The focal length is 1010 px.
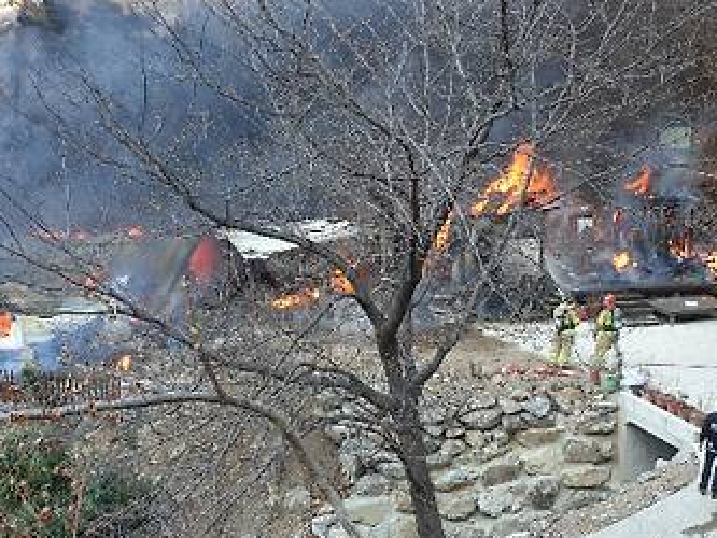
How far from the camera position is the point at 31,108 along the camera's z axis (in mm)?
25493

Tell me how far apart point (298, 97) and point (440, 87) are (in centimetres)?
213

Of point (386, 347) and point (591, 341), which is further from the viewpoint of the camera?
point (591, 341)

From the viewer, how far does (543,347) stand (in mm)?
18928

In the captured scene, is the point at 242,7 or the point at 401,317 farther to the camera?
the point at 242,7

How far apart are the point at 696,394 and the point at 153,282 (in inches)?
412

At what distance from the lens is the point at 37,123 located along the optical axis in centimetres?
2420

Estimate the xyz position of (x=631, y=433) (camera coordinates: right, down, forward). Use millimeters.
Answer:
(4360, 2625, 15926)

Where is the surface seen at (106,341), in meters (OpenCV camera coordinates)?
(-4.48, 1.28, 18.10)

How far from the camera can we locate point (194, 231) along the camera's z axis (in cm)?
899

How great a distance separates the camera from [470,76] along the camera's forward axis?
8.49 m

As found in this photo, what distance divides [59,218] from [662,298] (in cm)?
1245

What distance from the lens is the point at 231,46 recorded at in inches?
592

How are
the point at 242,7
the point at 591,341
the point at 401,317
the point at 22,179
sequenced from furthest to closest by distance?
1. the point at 22,179
2. the point at 591,341
3. the point at 242,7
4. the point at 401,317

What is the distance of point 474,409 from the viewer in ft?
53.0

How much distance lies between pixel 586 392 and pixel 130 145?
11.4 meters

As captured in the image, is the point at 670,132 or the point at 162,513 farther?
the point at 670,132

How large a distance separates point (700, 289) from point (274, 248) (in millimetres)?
9325

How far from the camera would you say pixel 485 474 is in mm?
15676

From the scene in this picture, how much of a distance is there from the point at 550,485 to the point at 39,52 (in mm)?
18730

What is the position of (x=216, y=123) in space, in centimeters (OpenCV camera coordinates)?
(-297, -304, 2114)

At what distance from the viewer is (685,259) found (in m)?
22.2

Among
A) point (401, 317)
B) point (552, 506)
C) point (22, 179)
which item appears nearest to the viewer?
point (401, 317)
